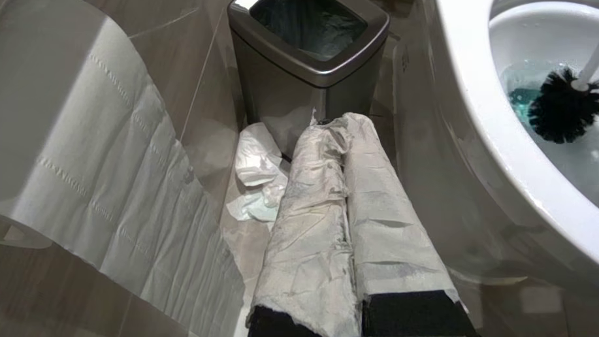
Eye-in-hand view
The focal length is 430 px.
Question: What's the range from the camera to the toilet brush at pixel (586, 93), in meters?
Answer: ~0.563 meters.

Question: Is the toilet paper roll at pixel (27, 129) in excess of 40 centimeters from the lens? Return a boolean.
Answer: False

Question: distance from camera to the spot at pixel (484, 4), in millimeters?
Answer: ~485 millimeters.

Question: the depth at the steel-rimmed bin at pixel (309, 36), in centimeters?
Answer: ~77.2 centimeters.

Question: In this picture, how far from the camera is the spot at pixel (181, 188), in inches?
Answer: ~12.1 inches.

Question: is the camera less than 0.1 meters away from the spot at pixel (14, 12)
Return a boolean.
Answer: False

